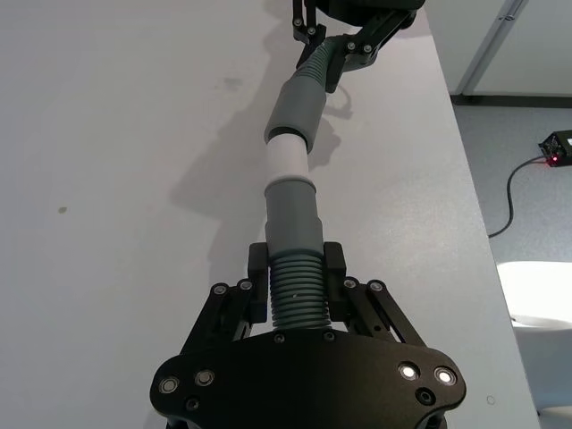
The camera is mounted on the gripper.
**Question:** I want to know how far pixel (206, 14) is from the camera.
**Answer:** 41.2cm

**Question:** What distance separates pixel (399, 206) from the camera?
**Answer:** 27.1cm

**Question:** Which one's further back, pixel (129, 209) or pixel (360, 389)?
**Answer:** Pixel (129, 209)

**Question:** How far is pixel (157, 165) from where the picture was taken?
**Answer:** 30.4cm

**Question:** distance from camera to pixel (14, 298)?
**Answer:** 22.8cm

